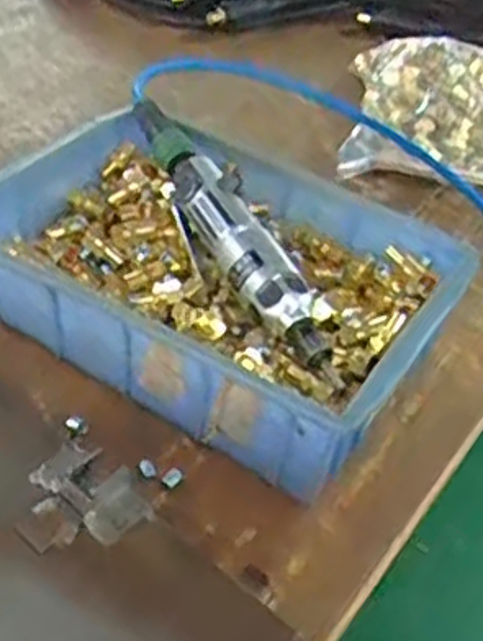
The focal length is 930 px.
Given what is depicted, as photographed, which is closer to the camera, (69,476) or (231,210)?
(69,476)

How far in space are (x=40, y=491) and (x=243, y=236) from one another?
8.04 inches

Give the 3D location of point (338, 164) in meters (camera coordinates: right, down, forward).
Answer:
(0.088, -0.142, 0.840)

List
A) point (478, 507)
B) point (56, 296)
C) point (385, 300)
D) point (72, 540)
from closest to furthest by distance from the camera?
1. point (72, 540)
2. point (56, 296)
3. point (385, 300)
4. point (478, 507)

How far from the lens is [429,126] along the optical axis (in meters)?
0.853

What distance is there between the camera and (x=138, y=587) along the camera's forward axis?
482mm

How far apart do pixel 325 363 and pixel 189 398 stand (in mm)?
83

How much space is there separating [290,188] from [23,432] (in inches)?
10.14

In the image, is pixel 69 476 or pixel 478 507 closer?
pixel 69 476

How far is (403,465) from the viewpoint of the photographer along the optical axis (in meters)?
0.595

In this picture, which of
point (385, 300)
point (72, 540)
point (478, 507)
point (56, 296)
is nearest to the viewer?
point (72, 540)

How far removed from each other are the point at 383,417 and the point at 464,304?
0.492ft

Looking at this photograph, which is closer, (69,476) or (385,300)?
(69,476)

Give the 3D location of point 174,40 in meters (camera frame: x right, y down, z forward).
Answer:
(-0.075, -0.315, 1.024)

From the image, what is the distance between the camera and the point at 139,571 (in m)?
0.488

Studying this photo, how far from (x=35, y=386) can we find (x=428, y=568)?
104.8 cm

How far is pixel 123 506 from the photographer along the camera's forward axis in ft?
1.665

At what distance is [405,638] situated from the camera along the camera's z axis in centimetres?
149.1

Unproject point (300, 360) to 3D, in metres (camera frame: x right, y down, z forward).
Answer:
(0.035, 0.024, 0.559)

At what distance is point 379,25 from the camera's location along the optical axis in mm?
1046

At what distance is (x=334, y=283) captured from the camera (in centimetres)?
65.0

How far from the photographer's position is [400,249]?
0.633m

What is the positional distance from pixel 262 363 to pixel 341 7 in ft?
1.900
